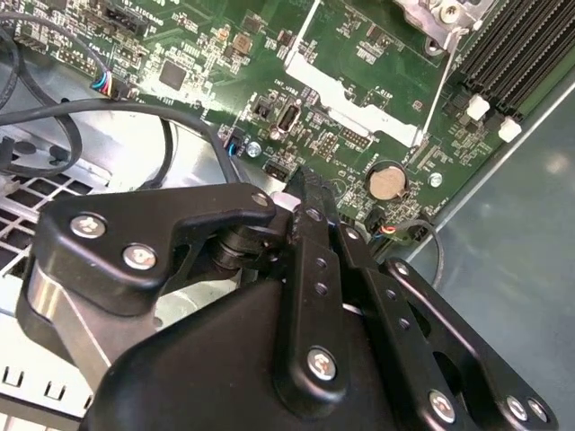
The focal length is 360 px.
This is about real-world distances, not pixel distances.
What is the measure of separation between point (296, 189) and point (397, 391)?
9.6 centimetres

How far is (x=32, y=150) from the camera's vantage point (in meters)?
0.205

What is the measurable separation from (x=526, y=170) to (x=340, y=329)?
14.6 centimetres

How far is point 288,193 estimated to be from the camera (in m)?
0.156

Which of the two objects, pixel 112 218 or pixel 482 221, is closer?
pixel 112 218

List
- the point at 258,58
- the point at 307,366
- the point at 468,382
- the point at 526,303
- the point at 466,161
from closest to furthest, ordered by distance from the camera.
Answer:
the point at 307,366, the point at 468,382, the point at 526,303, the point at 258,58, the point at 466,161

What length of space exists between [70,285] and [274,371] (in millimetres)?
41

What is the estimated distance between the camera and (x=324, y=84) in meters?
0.172

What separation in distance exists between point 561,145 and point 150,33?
7.55 inches

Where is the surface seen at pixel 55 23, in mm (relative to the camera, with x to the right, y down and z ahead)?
(-105, -87, 161)

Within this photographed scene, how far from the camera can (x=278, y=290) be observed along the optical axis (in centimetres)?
8.5

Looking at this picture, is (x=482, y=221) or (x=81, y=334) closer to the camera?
(x=81, y=334)

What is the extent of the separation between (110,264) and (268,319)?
0.033m

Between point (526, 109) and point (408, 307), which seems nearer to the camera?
point (408, 307)

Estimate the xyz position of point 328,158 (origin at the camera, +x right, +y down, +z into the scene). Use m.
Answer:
(0.023, -0.030, 0.192)

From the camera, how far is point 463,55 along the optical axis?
0.164 meters

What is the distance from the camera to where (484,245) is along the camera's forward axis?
0.169 meters

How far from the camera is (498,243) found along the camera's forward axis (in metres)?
0.162

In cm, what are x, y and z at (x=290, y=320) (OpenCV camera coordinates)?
(0.1, 2.1, 7.0)

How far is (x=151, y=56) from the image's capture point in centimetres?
16.7

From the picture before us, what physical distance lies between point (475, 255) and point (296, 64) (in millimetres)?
125

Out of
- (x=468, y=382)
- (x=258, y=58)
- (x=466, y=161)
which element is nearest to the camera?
(x=468, y=382)

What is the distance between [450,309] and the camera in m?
0.108
